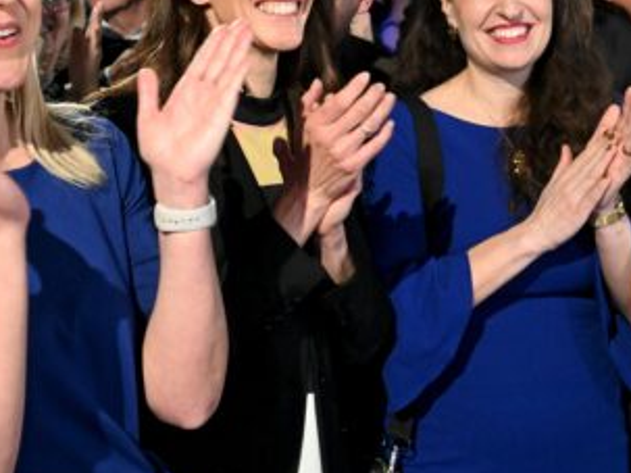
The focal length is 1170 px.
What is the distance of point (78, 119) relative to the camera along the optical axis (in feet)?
4.88

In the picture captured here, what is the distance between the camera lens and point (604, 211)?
1970mm

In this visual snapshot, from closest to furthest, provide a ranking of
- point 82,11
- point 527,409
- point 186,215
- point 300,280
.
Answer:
point 186,215 → point 300,280 → point 527,409 → point 82,11

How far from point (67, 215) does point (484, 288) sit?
790 mm

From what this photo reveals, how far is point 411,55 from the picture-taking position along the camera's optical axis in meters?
2.27

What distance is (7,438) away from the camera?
109cm

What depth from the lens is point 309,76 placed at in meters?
2.10

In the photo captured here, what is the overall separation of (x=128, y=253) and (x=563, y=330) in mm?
905

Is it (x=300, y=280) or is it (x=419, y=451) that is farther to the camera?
(x=419, y=451)

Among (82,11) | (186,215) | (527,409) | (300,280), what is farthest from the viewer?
(82,11)

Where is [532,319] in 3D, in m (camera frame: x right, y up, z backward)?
(0.37, -0.14, -2.00)

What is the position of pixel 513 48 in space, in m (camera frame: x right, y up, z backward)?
(0.35, 0.33, -2.05)

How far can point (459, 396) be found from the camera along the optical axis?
1976mm

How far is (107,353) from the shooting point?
1318 mm

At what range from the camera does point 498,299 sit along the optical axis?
6.55 feet

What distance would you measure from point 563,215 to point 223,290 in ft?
1.92

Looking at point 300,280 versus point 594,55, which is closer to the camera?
point 300,280

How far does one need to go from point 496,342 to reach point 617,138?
0.40m

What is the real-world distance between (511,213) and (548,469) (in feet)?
1.43

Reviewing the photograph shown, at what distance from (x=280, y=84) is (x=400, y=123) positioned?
0.75 feet

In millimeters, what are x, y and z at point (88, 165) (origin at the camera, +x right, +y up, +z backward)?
(-271, 85, -1386)

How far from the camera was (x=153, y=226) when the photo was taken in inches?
55.9

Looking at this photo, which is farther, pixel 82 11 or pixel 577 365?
pixel 82 11
